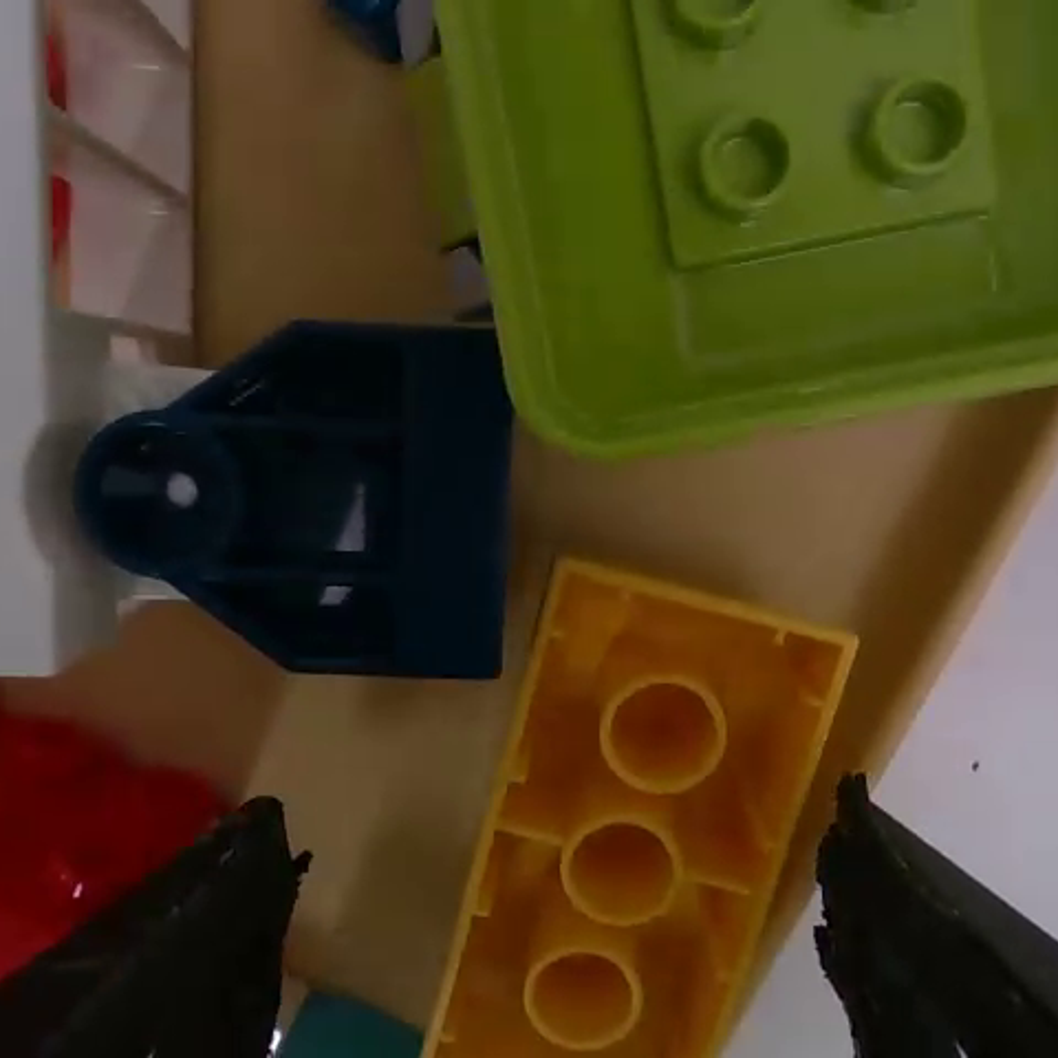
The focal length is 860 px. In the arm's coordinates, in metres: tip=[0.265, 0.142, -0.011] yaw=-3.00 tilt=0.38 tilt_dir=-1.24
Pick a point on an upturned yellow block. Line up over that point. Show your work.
Upturned yellow block: pixel (622, 867)
Going straight down, the gripper lands at: (552, 849)
Gap right in the image: about 0.008 m
Gap up in the image: about -0.002 m
Image right, in the arm's axes = (cos(yaw), sin(yaw)) = (cos(-3.00), sin(-3.00)) = (-0.990, -0.141)
Image up, in the arm's axes = (-sin(yaw), cos(yaw)) = (0.141, -0.990)
Move = gap right * image right + gap up * image up = 0.008 * (-0.990, -0.141) + (-0.002) * (0.141, -0.990) = (-0.008, 0.001) m
Target = tip + move = (0.265, 0.142) + (-0.008, 0.001) = (0.257, 0.143) m
Length of the move = sqrt((-0.008)^2 + 0.001^2) = 0.008 m
Lined up already (within 0.02 m)? 0.008 < 0.02, so yes
